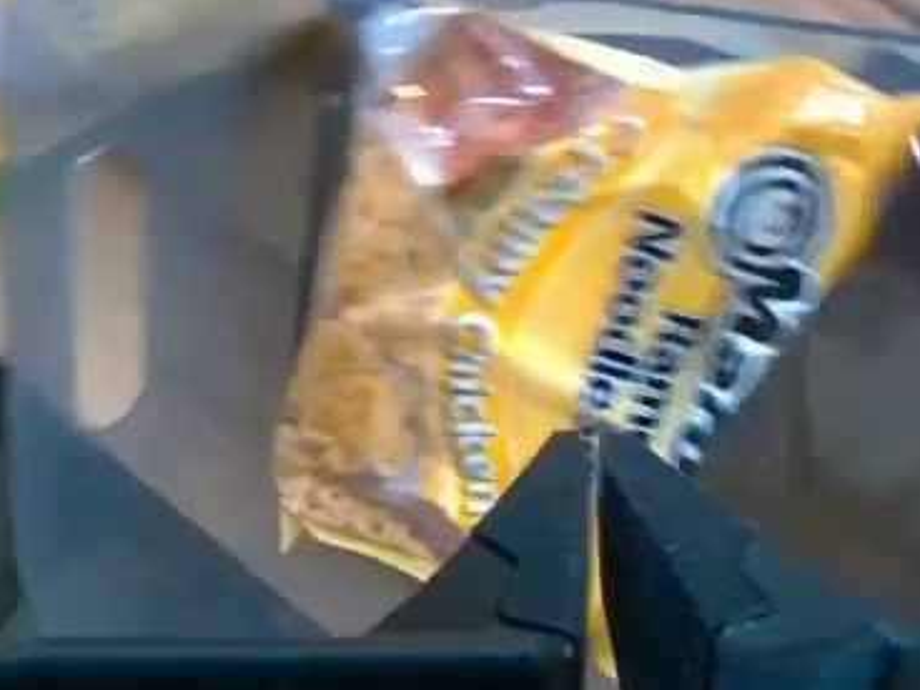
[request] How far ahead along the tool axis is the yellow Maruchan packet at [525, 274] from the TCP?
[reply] 41 mm
